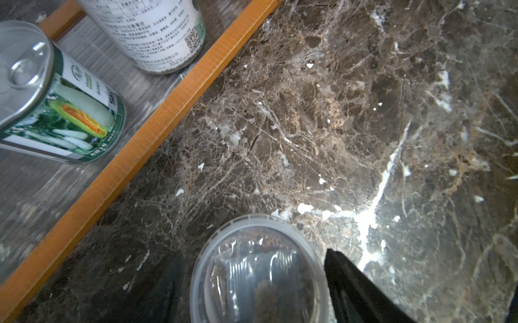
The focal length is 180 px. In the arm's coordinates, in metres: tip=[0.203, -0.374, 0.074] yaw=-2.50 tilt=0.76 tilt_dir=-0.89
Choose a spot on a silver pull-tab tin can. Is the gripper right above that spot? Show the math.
Silver pull-tab tin can: pixel (63, 112)
Spot straight below the gripper: (254, 259)
Gap right in the image: about -0.123 m
Gap up in the image: about 0.081 m
Image right, in the arm's axes = (cos(yaw), sin(yaw)) = (cos(-2.50), sin(-2.50)) = (-0.801, -0.598)
Image up, in the arm's axes = (-sin(yaw), cos(yaw)) = (0.598, -0.801)
Move = gap right * image right + gap up * image up = -0.123 * (-0.801, -0.598) + 0.081 * (0.598, -0.801) = (0.147, 0.009) m
New position = tip + move = (0.203, -0.374) + (0.147, 0.009) = (0.350, -0.365) m
Length of the move = sqrt(0.147^2 + 0.009^2) = 0.147 m
Lined up (within 0.02 m)? 0.147 >= 0.02, so no
